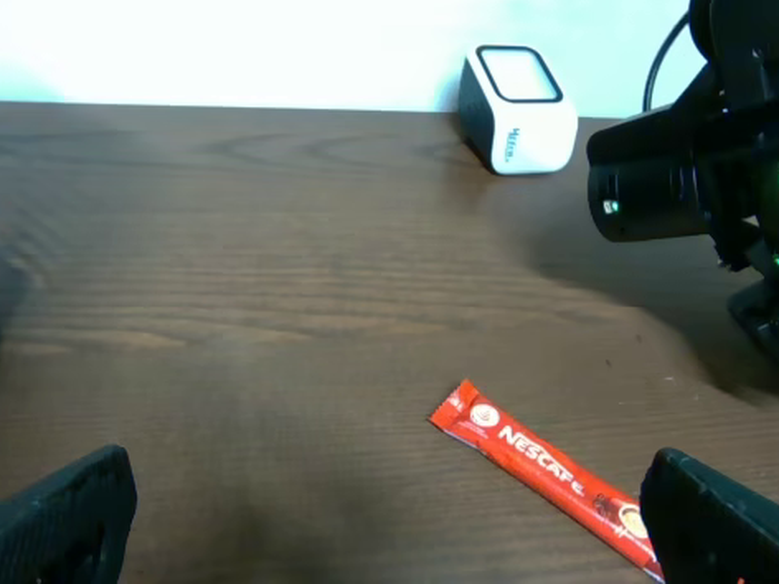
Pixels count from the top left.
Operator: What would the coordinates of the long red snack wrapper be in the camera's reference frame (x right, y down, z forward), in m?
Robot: (0.045, 0.069, 0.281)
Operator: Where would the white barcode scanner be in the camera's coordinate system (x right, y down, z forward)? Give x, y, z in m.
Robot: (0.120, -0.152, 0.481)
